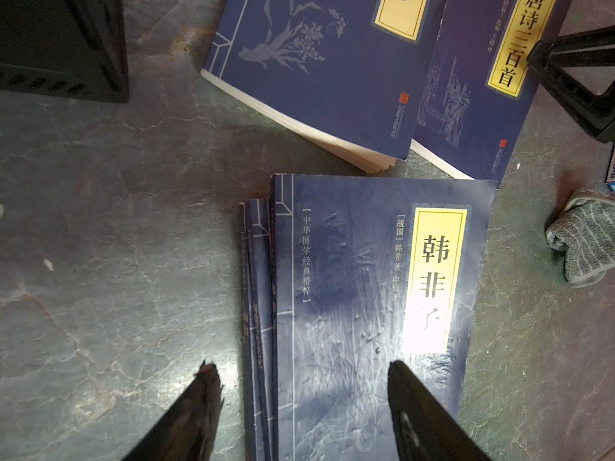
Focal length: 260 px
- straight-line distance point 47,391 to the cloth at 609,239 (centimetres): 54.1
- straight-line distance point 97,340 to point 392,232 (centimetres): 16.9
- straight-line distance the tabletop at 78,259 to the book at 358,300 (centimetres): 14.9
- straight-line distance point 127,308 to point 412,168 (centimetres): 23.0
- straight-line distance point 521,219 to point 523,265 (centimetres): 5.3
